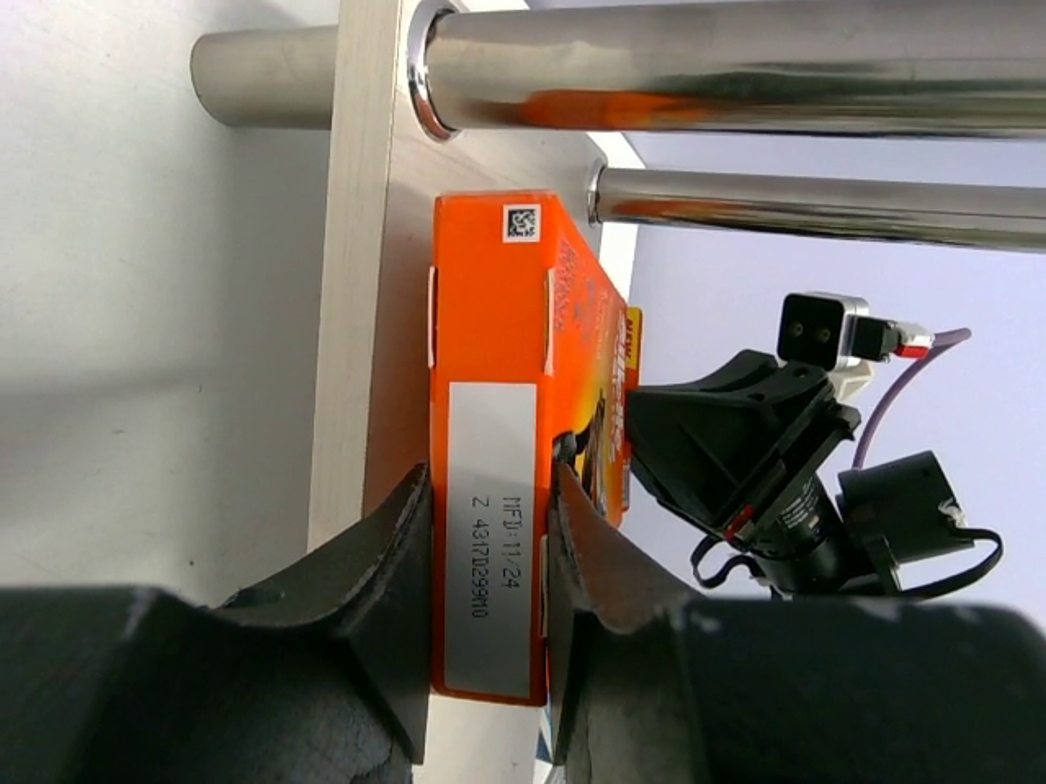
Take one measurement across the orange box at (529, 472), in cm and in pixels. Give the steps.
Actual size ≈ 9.7 cm
Edge pixels: (525, 703), (536, 193)
Size in pixels = √((536 − 525)² + (703 − 193)²) = 510 px
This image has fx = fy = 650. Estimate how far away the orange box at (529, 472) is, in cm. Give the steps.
Distance from the camera = focal length × actual size ÷ size in pixels = 650 × 9.7 ÷ 510 = 12.4 cm
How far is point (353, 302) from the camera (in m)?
0.145
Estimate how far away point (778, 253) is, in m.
0.732
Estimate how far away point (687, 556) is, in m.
0.804
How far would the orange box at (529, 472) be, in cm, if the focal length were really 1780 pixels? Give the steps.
Distance from the camera = focal length × actual size ÷ size in pixels = 1780 × 9.7 ÷ 510 = 33.9 cm
